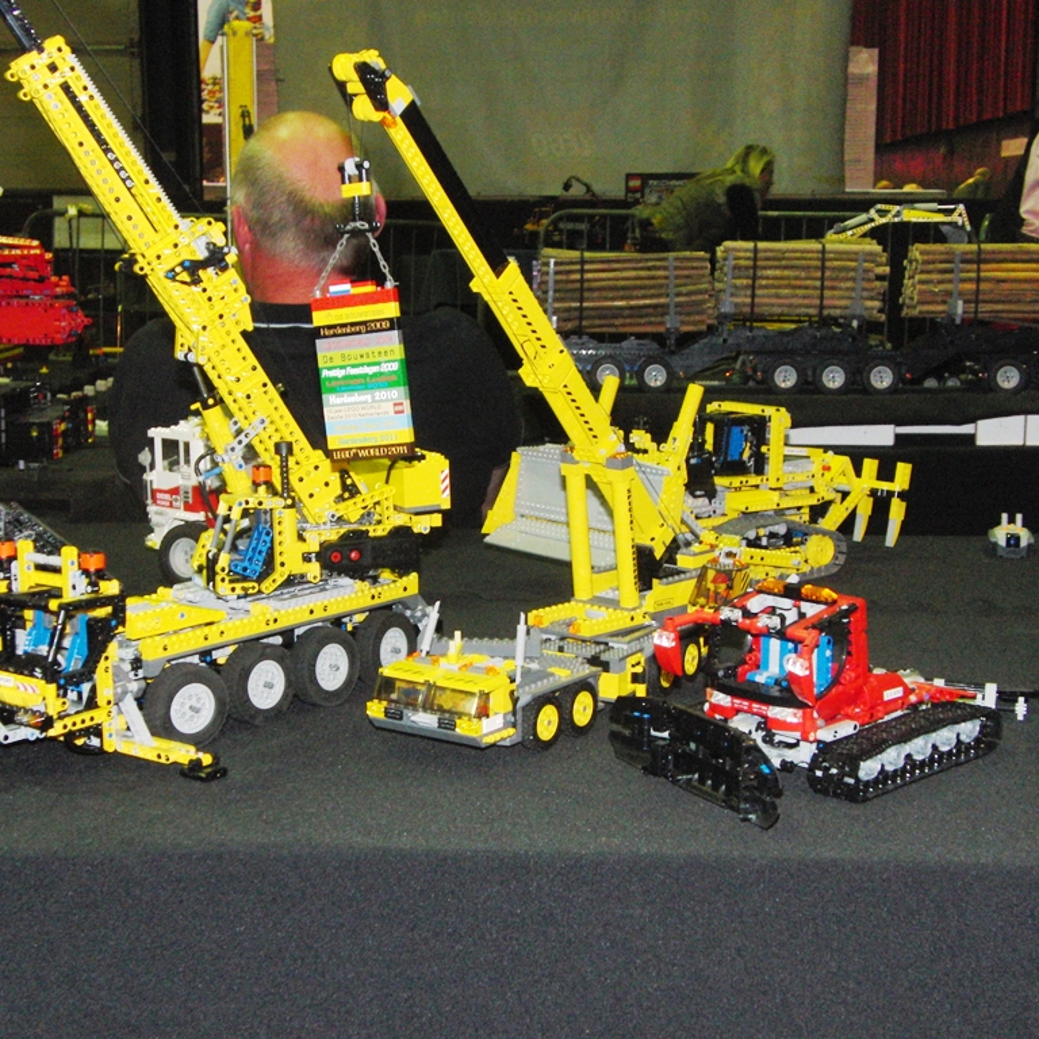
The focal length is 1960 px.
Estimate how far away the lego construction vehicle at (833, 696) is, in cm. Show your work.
Opposite edges: (668, 620), (959, 764)
Real size ≈ 24.2 cm
Size in the image = sqrt((959 - 668)^2 + (764 - 620)^2) = 325 px
Depth = focal length * real size / size in the image = 1960 * 24.2 / 325 = 145.9 cm
